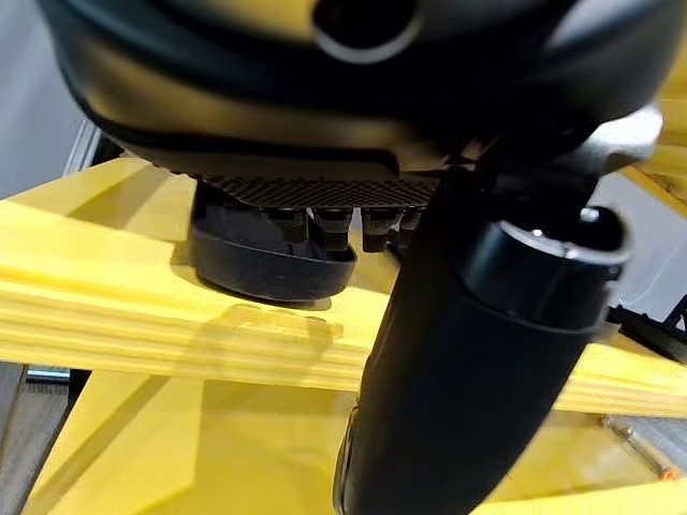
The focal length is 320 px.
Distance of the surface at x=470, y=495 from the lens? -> Roughly 7.5 cm.
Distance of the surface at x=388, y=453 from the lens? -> Roughly 7.7 cm.
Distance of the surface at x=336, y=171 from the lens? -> Roughly 6.4 cm.
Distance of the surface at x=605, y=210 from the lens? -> Roughly 5.8 cm.
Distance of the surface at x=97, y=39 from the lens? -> Roughly 4.0 cm.
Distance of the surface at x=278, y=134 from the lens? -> Roughly 5.3 cm.
